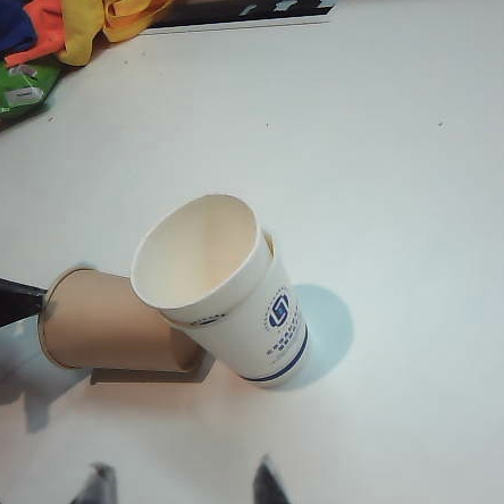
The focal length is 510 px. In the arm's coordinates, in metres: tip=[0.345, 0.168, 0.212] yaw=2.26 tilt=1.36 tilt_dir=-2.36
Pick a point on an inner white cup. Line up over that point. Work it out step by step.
Inner white cup: pixel (204, 257)
Going straight down, the gripper lands: below the image
Offset right in the image ≈ -0.056 m
Offset up in the image ≈ 0.173 m
Image right, in the arm's axes = (cos(yaw), sin(yaw)) = (cos(2.26), sin(2.26)) = (-0.636, 0.772)
Image up, in the arm's axes = (-sin(yaw), cos(yaw)) = (-0.772, -0.636)
Move = offset right * image right + offset up * image up = -0.056 * (-0.636, 0.772) + 0.173 * (-0.772, -0.636) = (-0.098, -0.153) m
Goal = tip + move = (0.345, 0.168) + (-0.098, -0.153) = (0.247, 0.015) m
Distance to move = sqrt((-0.098)^2 + (-0.153)^2) = 0.182 m
Lined up to begin with (within 0.02 m)? 0.182 >= 0.02, so no
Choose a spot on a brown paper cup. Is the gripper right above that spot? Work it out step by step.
Brown paper cup: pixel (94, 325)
Going straight down, the gripper lands: below the image
Offset right in the image ≈ -0.146 m
Offset up in the image ≈ 0.168 m
Image right, in the arm's axes = (cos(yaw), sin(yaw)) = (cos(2.26), sin(2.26)) = (-0.636, 0.772)
Image up, in the arm's axes = (-sin(yaw), cos(yaw)) = (-0.772, -0.636)
Move = offset right * image right + offset up * image up = -0.146 * (-0.636, 0.772) + 0.168 * (-0.772, -0.636) = (-0.037, -0.220) m
Goal = tip + move = (0.345, 0.168) + (-0.037, -0.220) = (0.308, -0.052) m
Distance to move = sqrt((-0.037)^2 + (-0.220)^2) = 0.223 m
Lined up (within 0.02 m)? 0.223 >= 0.02, so no
